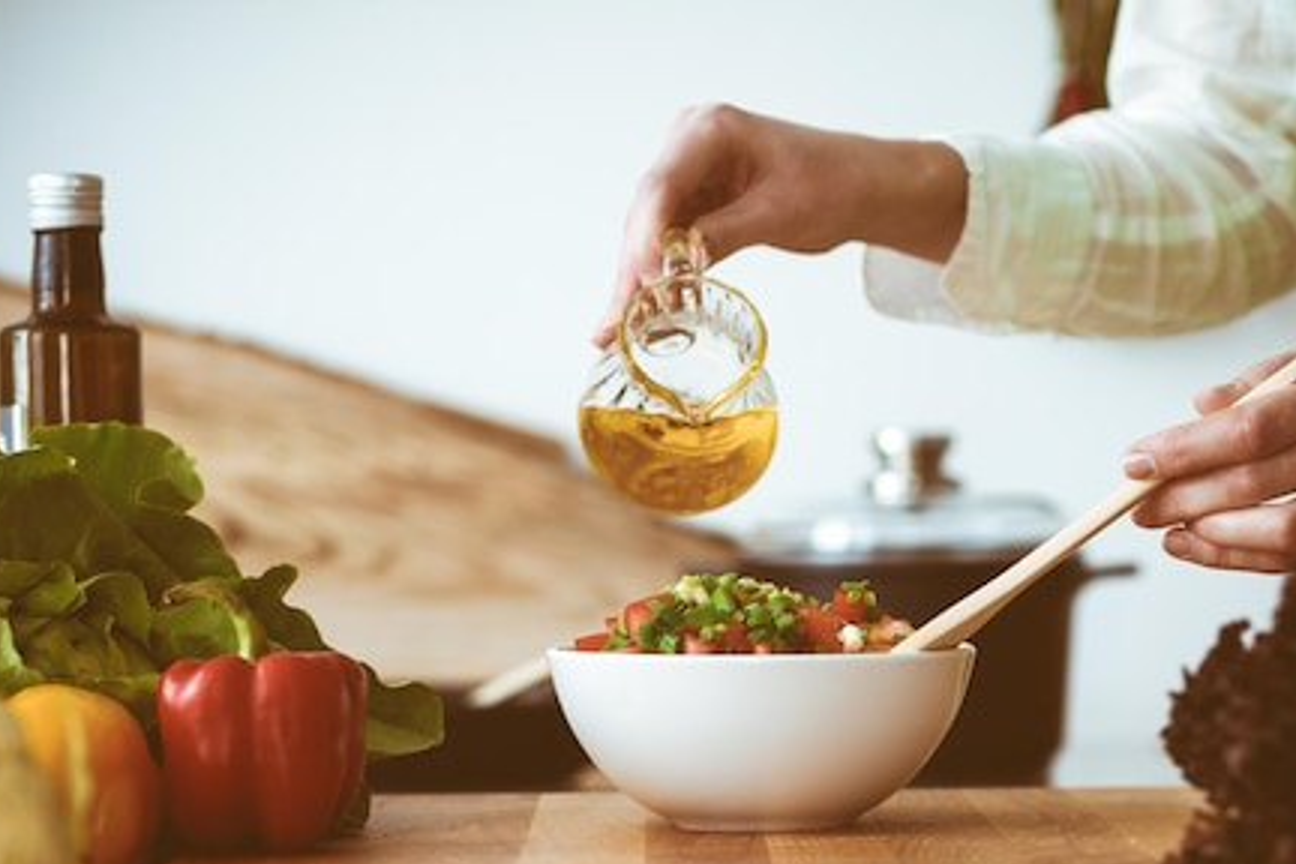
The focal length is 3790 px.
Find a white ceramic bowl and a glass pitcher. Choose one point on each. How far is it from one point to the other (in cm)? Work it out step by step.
White ceramic bowl: pixel (760, 730), depth ≈ 139.9 cm
Glass pitcher: pixel (682, 391), depth ≈ 154.4 cm
Gap across the image ≈ 13.8 cm
Depth gap = 154.4 - 139.9 = 14.5 cm
Straight-line distance = sqrt(gap across the image^2 + depth gap^2) = sqrt(13.8^2 + 14.5^2) = 20.0 cm
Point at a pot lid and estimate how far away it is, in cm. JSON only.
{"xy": [913, 511], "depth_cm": 210.0}
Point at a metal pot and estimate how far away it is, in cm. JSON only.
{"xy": [934, 574], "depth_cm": 205.2}
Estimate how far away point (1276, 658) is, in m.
1.159
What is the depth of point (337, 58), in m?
2.434
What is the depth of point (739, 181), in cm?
168.1
